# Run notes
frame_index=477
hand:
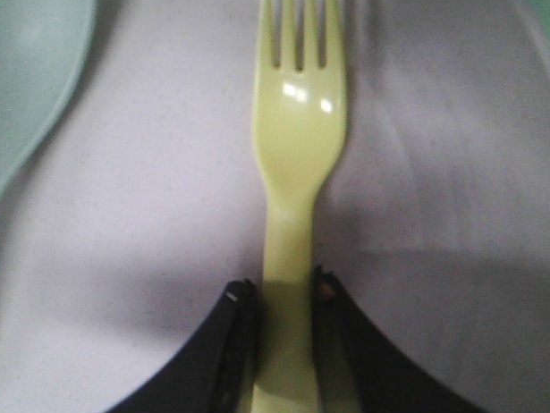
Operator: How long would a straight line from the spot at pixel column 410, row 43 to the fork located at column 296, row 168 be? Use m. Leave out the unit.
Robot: 0.046
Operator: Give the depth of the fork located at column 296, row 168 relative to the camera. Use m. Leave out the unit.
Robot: 0.113
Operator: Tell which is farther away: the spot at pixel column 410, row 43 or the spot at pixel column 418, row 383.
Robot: spot at pixel column 410, row 43
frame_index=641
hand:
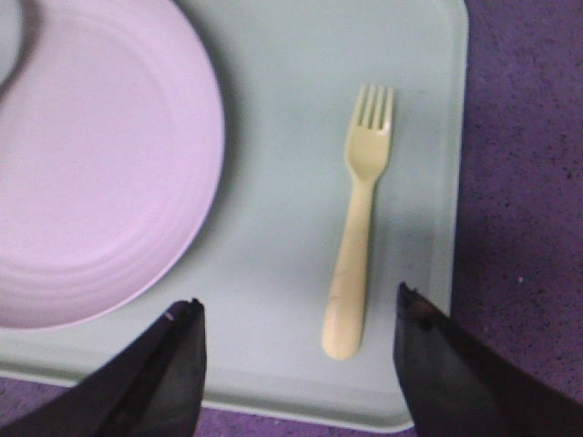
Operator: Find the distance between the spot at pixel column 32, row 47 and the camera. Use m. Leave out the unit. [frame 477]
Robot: 0.125
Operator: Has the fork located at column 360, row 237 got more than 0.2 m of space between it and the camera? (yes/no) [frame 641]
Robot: Yes.
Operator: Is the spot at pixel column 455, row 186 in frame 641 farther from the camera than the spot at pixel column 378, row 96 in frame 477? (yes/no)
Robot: Yes.
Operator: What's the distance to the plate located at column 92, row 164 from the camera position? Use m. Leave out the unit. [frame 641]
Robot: 0.286
